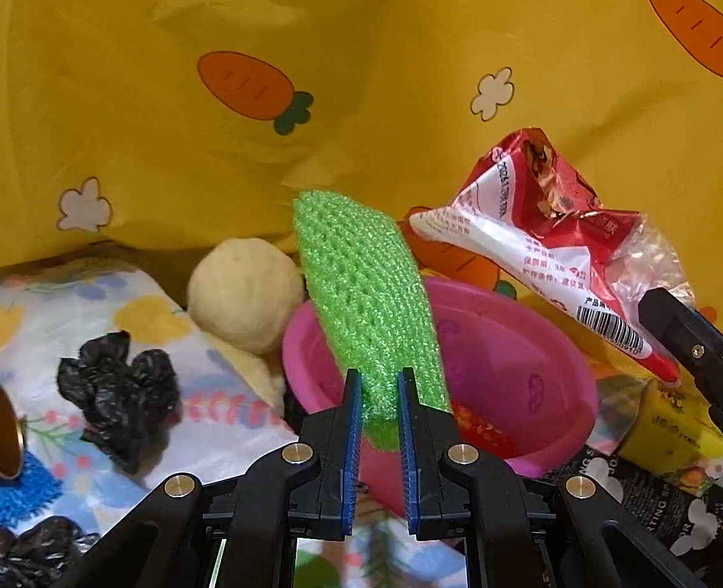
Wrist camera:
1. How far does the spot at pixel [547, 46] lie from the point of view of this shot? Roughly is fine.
Maybe 32 cm.
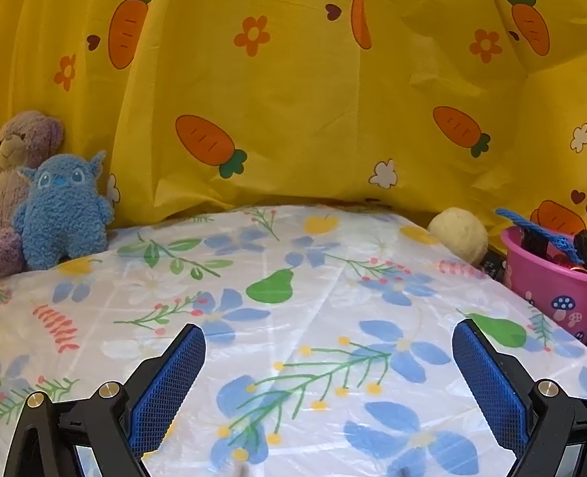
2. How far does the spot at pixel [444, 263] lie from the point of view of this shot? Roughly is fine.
Maybe 44 cm.
